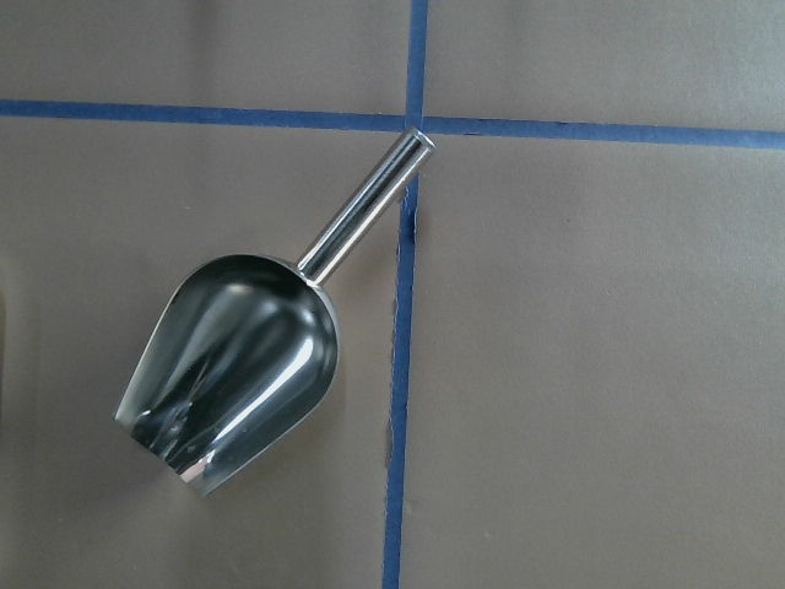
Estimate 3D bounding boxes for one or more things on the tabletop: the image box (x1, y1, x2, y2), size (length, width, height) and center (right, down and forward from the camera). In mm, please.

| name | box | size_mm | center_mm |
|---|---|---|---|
| metal scoop | [115, 129, 434, 495] | [226, 95, 58] | [-61, 6, 319] |

